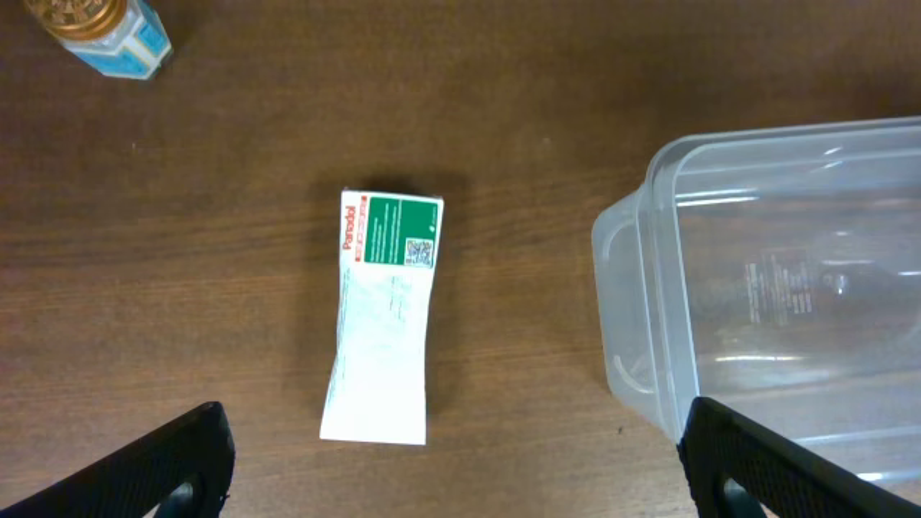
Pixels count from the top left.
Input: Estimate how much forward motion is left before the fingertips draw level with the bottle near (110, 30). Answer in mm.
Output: It's 170 millimeters.
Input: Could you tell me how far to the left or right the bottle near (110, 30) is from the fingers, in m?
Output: Should be 0.165 meters to the left.
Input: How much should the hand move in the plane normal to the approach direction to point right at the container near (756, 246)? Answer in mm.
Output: The gripper should go 174 millimeters to the right and 42 millimeters down.
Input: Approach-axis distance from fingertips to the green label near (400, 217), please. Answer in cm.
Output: 14.7 centimeters along the approach axis.
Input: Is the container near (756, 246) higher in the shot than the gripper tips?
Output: Yes.
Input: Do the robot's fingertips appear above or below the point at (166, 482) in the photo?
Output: In the photo, the robot's fingertips are above the point at (166, 482).
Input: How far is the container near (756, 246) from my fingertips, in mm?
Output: Roughly 255 millimeters.
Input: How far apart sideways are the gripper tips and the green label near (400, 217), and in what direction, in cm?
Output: 3.0 centimeters to the left, approximately.
